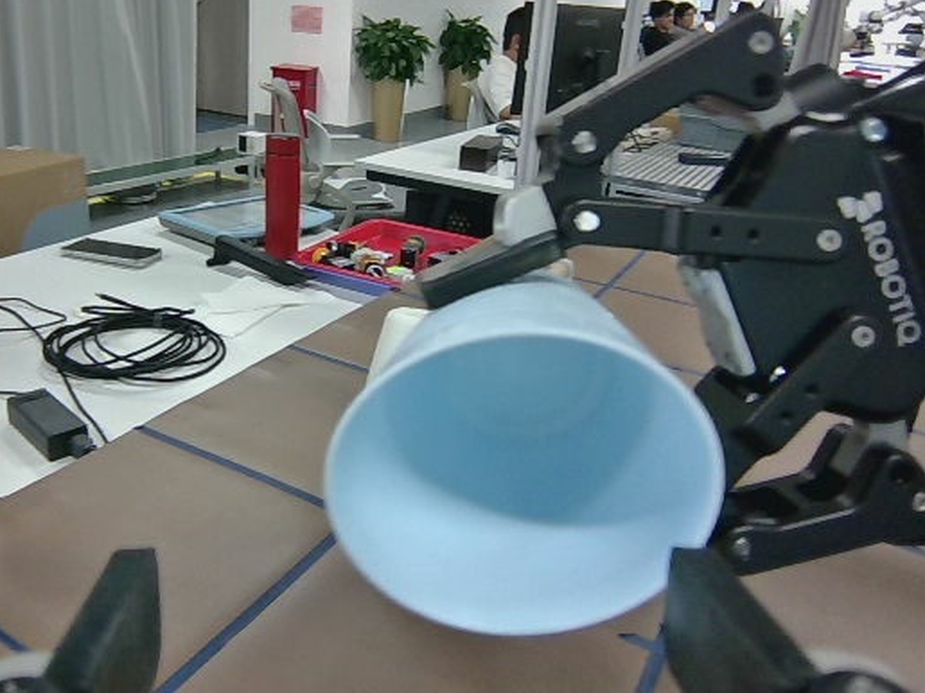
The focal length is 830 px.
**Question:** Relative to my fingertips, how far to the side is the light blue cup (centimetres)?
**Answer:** Right by 3.3 centimeters

